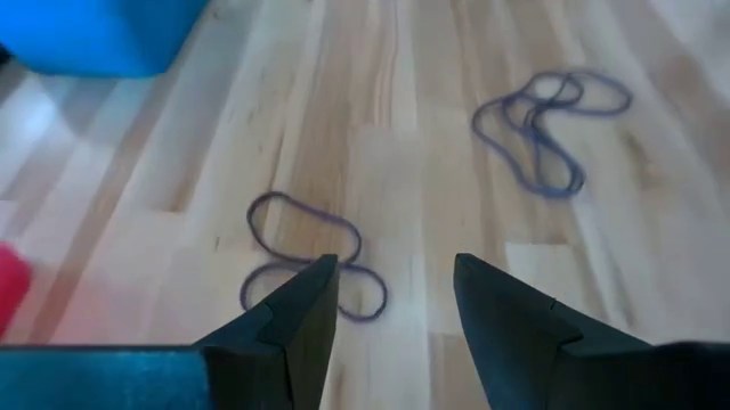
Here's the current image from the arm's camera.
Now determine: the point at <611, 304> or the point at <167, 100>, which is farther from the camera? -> The point at <167, 100>.
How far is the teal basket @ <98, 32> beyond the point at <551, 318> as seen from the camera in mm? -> Around 174 mm.
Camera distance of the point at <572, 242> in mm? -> Around 200 mm.
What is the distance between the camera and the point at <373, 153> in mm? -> Around 236 mm.
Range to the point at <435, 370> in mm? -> Around 165 mm.
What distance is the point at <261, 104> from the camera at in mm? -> Around 261 mm.
